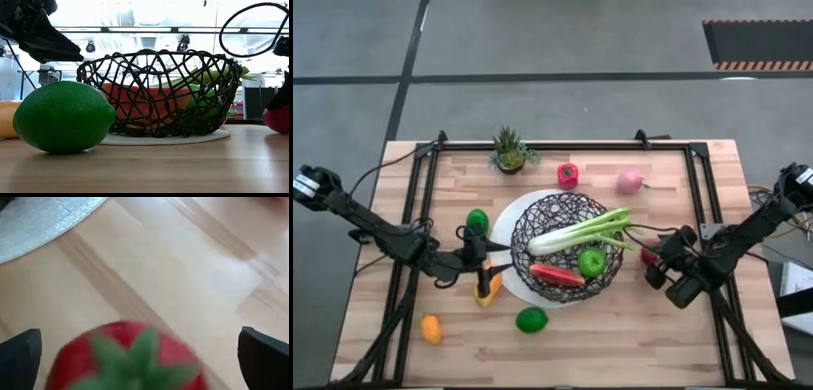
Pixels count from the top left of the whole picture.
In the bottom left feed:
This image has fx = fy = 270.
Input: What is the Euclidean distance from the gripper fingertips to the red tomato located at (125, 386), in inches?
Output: 0.7 inches
